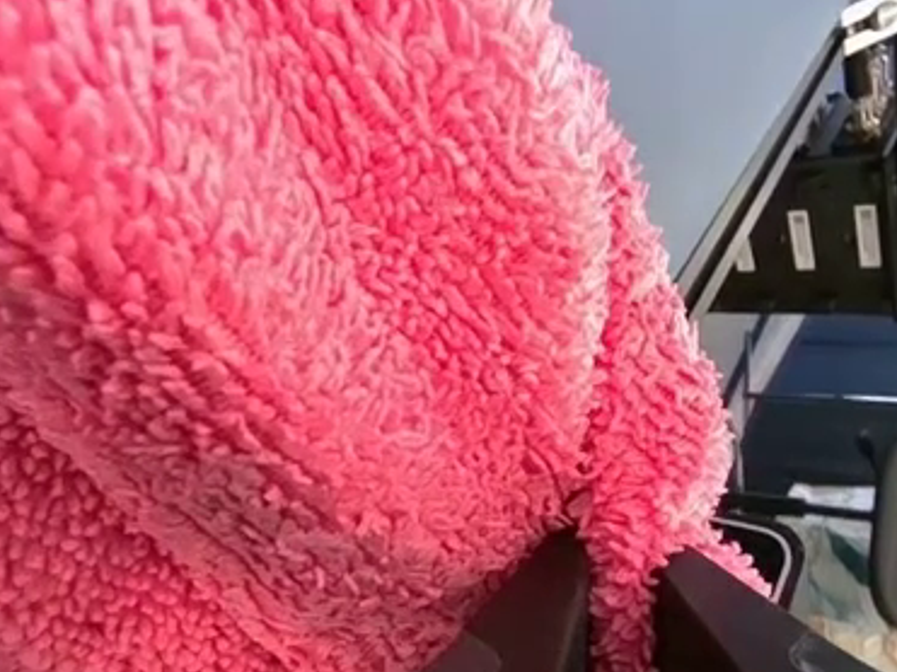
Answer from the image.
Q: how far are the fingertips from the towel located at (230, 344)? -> 6.0 centimeters
